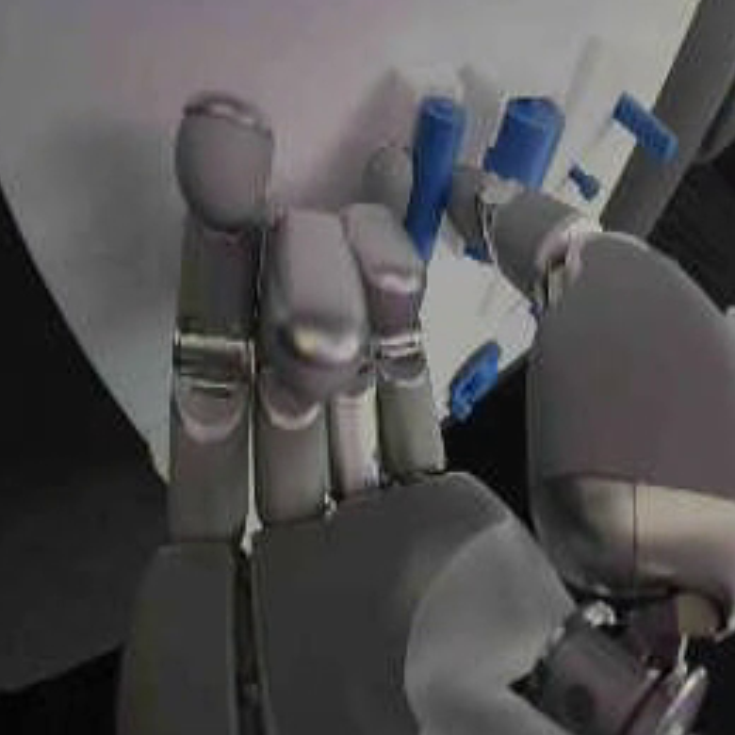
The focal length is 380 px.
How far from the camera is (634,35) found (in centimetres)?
14.0

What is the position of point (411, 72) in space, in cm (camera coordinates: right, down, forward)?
(1.2, -7.4, 10.3)

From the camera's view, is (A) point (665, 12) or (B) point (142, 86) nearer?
(B) point (142, 86)

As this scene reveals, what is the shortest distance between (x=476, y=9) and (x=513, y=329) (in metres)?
0.281

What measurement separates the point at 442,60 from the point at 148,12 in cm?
8.9

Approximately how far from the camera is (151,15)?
6.1cm

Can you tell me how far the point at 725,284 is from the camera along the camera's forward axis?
4.139ft

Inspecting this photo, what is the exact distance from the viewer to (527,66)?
123 millimetres

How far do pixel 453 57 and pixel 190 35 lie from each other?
8.3cm

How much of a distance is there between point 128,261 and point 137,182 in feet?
0.069

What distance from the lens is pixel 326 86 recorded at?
9.4cm

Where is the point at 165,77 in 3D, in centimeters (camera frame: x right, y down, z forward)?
(-5.0, -5.0, 7.2)

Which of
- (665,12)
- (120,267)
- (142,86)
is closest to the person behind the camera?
(142,86)

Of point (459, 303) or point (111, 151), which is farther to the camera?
point (459, 303)

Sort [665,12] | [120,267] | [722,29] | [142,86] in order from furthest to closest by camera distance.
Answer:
[722,29] > [665,12] > [120,267] > [142,86]

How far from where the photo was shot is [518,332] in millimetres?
372

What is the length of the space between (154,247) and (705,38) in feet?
1.415

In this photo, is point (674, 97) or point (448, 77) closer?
point (448, 77)

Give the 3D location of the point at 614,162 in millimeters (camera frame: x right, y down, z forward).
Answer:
(197, -126, 240)

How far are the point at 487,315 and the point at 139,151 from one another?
0.822ft

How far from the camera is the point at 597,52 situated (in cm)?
13.6

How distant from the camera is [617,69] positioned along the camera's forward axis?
15.2cm

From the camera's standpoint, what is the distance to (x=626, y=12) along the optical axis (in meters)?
0.125
